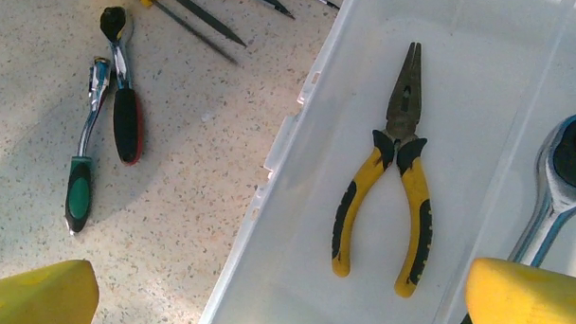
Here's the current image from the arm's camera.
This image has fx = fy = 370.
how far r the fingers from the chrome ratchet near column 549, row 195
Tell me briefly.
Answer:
My estimate: 12.1 cm.
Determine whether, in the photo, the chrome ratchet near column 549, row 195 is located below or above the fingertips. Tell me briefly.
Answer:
In the photo, the chrome ratchet near column 549, row 195 is above the fingertips.
